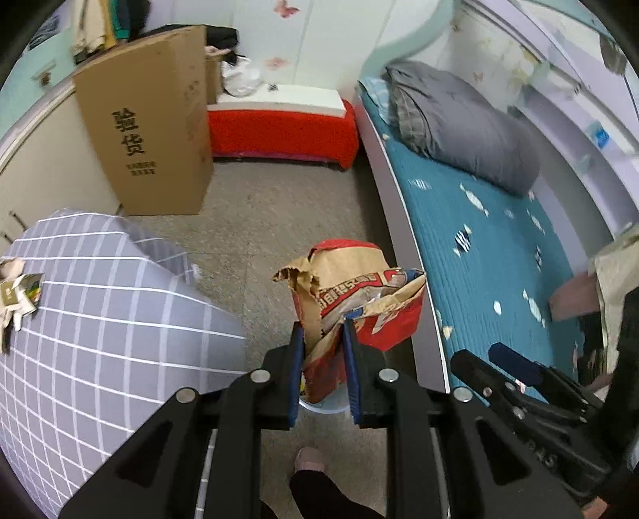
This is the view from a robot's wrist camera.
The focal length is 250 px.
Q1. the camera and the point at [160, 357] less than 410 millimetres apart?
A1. yes

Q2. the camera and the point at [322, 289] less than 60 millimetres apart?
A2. no

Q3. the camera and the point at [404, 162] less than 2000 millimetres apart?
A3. yes

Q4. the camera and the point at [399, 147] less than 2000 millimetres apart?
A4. yes

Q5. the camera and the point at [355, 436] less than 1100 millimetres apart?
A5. yes

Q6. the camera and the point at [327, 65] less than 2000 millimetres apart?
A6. yes

